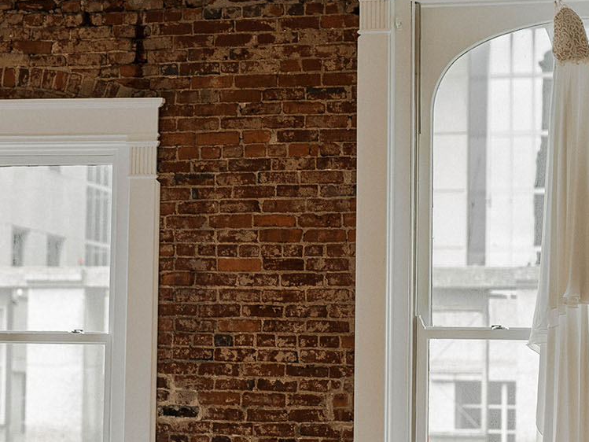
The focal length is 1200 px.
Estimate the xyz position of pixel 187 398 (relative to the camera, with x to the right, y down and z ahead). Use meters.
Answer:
(-0.51, 0.85, 5.71)

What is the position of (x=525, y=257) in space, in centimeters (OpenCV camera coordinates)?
(109, 17, 571)

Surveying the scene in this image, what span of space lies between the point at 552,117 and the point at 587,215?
477mm

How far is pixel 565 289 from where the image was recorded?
5.40 m

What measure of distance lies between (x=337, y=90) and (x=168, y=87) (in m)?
0.84

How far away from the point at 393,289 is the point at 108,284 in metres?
1.43

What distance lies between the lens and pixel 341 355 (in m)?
5.60

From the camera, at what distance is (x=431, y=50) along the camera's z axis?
5.84 m

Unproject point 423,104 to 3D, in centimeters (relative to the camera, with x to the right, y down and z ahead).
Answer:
(61, -55, 581)

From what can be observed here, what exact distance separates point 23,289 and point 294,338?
1447 millimetres

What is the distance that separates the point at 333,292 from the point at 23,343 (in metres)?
1.63

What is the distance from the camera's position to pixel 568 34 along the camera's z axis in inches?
218

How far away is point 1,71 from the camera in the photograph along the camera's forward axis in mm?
6022

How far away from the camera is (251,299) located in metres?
5.70

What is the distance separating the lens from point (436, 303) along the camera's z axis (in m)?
5.72

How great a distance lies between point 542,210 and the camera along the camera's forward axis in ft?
18.8

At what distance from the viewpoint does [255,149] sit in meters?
5.77

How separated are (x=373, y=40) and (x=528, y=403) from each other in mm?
1851
